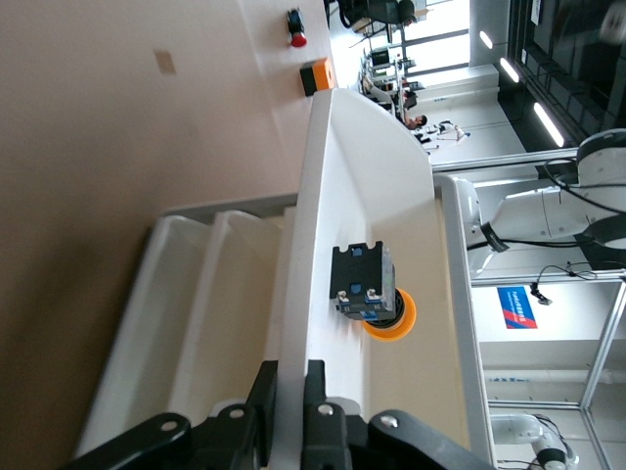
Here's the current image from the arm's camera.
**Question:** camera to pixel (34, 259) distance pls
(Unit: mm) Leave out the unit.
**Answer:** 261

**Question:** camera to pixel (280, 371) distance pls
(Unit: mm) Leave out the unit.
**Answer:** 144

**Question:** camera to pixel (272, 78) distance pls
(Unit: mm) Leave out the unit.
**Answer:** 751

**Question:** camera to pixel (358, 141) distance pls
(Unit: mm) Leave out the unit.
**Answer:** 263

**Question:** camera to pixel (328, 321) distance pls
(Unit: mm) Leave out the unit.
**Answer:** 208

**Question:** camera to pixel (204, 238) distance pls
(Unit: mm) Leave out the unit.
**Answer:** 370

